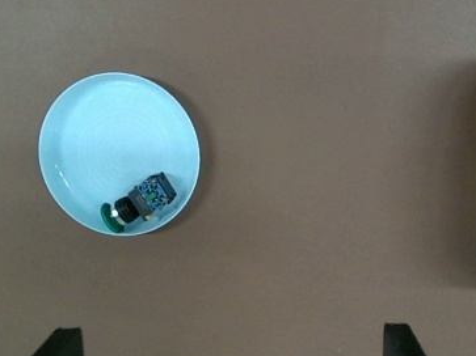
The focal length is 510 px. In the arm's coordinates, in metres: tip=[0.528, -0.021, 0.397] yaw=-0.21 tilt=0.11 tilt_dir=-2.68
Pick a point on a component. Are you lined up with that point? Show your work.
Component: at (139, 199)
Where the gripper would land: (293, 140)
Offset right in the picture: about -0.168 m
Offset up in the picture: about -0.060 m
Picture right, in the arm's axes = (cos(yaw), sin(yaw)) = (cos(-0.21), sin(-0.21)) = (0.978, -0.208)
Picture up, in the arm's axes = (-sin(yaw), cos(yaw)) = (0.208, 0.978)
Move = offset right * picture right + offset up * picture up = -0.168 * (0.978, -0.208) + (-0.060) * (0.208, 0.978) = (-0.177, -0.024) m
Target = tip + move = (0.528, -0.021) + (-0.177, -0.024) = (0.351, -0.045) m
Distance to move = sqrt((-0.177)^2 + (-0.024)^2) = 0.179 m
Lined up (within 0.02 m)? 0.179 >= 0.02, so no
